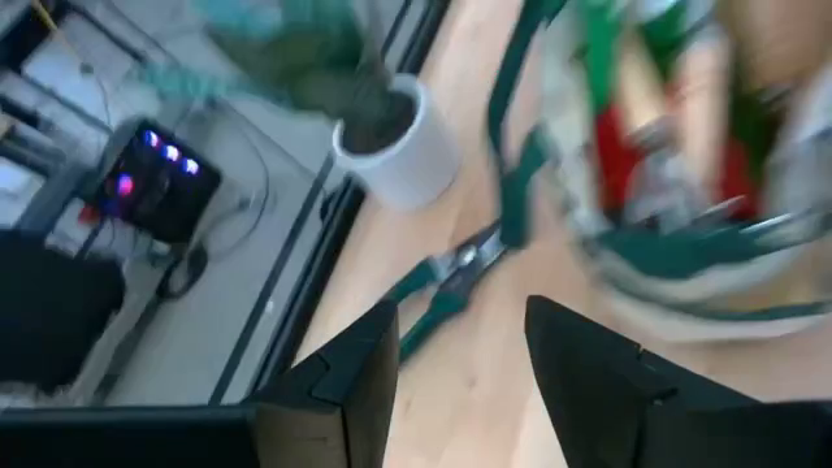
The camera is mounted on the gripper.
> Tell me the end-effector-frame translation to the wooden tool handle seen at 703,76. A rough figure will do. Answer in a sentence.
My fingers reach the wooden tool handle seen at 703,76 once I move 11 centimeters to the right, 6 centimeters up and 9 centimeters forward.
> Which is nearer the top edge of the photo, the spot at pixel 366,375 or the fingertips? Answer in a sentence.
The fingertips are closer to the top edge than the spot at pixel 366,375.
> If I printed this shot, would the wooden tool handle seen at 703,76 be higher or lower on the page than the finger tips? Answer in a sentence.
The wooden tool handle seen at 703,76 is higher in the shot.
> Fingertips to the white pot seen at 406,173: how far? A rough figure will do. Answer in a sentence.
The white pot seen at 406,173 lies roughly 25 centimeters from the fingertips.
